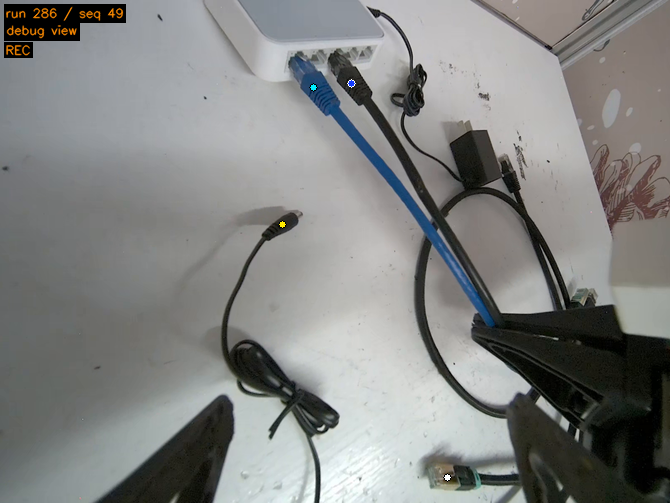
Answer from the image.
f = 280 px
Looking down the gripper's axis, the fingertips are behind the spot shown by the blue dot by 0.144 m.
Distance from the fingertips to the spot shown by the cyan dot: 0.162 m.
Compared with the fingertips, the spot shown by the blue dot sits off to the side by 0.009 m to the left.
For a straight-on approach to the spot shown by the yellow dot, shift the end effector 0.047 m to the left and 0.026 m up.
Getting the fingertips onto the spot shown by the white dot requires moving 0.054 m to the right, 0.126 m down and 0.042 m forward.
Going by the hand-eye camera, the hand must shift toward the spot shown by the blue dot up.
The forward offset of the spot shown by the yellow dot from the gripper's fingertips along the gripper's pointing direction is 0.086 m.
